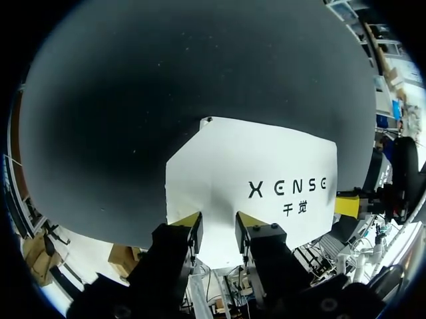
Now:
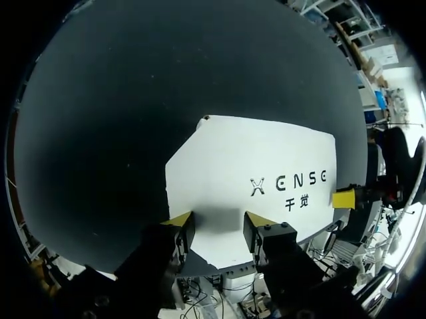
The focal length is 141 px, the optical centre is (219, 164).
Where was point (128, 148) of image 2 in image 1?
[133, 142]
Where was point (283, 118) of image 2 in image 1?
[287, 122]
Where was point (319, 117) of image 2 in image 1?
[325, 124]
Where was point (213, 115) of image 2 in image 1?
[216, 117]
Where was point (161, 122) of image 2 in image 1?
[165, 119]
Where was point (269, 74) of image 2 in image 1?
[280, 74]
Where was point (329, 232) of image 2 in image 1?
hidden
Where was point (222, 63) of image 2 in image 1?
[232, 59]
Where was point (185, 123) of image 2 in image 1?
[188, 122]
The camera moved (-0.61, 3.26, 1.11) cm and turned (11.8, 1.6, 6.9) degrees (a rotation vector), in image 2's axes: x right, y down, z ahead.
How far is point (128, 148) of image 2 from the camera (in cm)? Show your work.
Match in image 1: (133, 142)
Lens distortion: too large to triangulate
Depth by eye ≈ 12.7 cm
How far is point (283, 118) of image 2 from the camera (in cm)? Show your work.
Match in image 1: (287, 122)
Lens distortion: too large to triangulate
Depth by eye ≈ 17.8 cm
